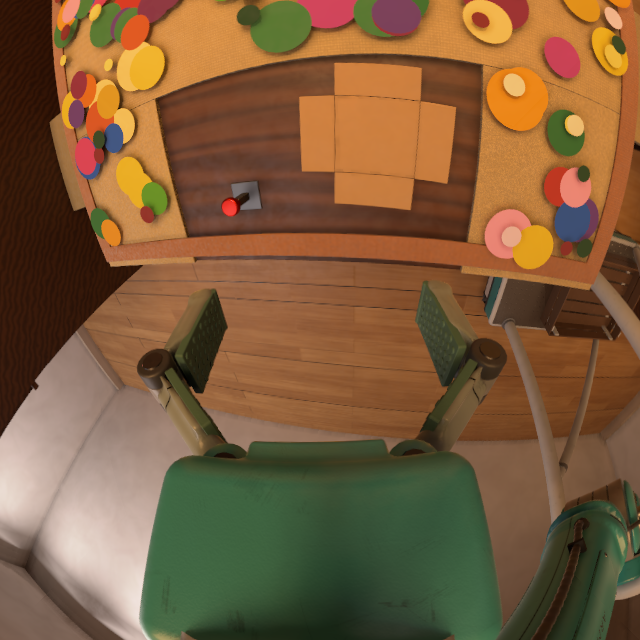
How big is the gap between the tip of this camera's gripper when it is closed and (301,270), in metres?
1.43

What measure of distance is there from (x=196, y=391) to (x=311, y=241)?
47.4cm

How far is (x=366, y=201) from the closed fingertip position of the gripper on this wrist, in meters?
0.41

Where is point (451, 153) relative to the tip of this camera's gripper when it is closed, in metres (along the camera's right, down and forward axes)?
(0.221, -0.272, 0.255)

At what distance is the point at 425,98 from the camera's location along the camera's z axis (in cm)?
34.4

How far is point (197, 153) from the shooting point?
1.556 ft

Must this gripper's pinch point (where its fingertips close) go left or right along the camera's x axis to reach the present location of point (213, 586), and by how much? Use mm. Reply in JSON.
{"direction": "left", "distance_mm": 19}

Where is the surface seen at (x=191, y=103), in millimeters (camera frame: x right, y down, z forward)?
(-248, -417, 404)

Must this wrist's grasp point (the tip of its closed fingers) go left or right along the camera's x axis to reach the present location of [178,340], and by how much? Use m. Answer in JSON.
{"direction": "left", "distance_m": 0.055}

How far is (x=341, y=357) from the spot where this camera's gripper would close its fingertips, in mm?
1817

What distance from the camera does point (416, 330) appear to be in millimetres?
1649

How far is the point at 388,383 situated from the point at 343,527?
6.814 ft

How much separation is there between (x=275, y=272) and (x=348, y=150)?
1192 millimetres

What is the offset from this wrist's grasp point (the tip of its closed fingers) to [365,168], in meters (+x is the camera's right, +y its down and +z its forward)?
(0.079, -0.255, 0.310)

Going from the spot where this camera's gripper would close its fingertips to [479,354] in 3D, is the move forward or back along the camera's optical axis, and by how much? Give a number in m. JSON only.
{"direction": "back", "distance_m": 0.048}

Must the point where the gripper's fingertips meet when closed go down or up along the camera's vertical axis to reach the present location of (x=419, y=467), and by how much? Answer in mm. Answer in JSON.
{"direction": "down", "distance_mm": 38}

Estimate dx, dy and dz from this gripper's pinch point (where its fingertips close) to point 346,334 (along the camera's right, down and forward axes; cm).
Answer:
(16.5, 9.8, 164.6)

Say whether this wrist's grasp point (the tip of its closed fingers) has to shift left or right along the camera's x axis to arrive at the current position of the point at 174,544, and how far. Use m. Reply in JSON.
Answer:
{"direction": "left", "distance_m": 0.027}

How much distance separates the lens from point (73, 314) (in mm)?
1039

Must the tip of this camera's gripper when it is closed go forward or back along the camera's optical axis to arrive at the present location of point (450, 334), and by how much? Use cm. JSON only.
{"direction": "back", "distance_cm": 3.6}
